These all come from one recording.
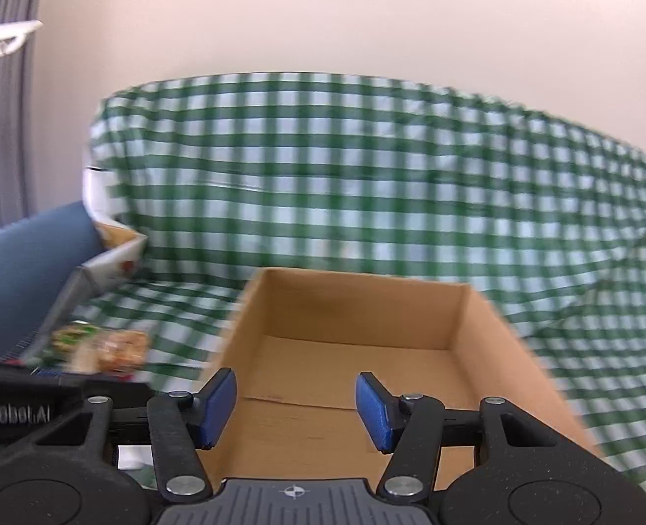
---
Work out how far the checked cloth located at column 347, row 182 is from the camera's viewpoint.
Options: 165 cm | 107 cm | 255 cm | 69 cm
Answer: 69 cm
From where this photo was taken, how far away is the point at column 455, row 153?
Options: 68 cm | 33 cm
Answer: 68 cm
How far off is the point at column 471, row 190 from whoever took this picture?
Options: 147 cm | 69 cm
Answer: 69 cm
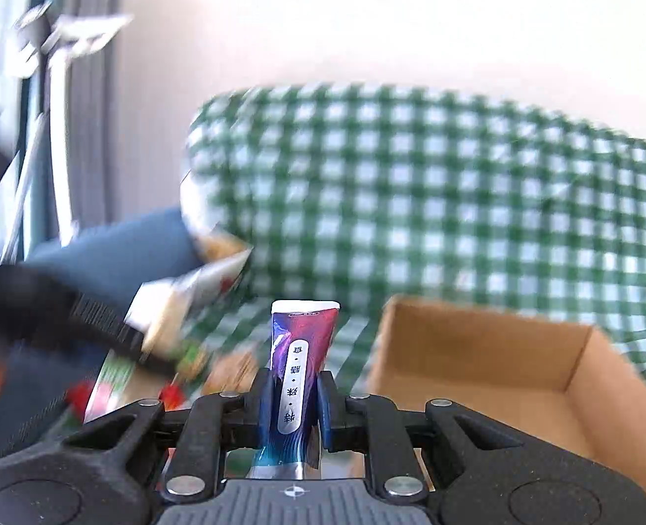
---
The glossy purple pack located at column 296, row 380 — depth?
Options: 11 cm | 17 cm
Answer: 11 cm
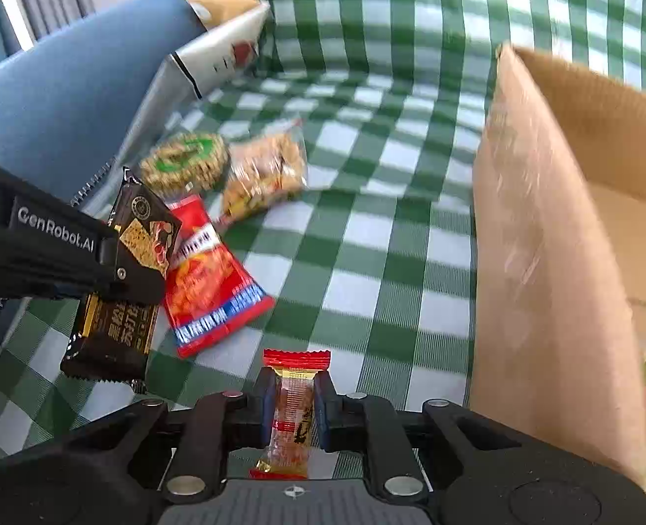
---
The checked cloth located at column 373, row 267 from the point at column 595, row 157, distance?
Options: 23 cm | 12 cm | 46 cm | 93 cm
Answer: 23 cm
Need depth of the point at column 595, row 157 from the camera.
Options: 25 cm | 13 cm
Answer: 25 cm
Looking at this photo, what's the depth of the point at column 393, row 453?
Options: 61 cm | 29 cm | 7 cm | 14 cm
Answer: 7 cm
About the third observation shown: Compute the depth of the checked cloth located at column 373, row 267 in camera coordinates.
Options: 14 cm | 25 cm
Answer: 25 cm
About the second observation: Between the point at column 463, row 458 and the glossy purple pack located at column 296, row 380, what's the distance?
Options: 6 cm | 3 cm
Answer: 6 cm
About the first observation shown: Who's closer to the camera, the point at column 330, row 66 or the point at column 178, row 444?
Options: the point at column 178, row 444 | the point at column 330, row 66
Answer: the point at column 178, row 444
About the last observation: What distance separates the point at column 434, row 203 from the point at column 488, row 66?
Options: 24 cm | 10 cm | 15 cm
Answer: 24 cm
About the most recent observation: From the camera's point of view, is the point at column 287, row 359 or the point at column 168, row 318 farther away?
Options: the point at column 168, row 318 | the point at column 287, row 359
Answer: the point at column 168, row 318
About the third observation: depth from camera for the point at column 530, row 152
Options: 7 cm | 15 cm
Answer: 15 cm
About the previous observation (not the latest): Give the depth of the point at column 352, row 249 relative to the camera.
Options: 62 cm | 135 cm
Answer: 62 cm
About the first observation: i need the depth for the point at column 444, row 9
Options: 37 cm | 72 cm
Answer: 72 cm
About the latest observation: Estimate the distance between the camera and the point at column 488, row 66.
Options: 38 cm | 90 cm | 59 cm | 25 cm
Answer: 38 cm
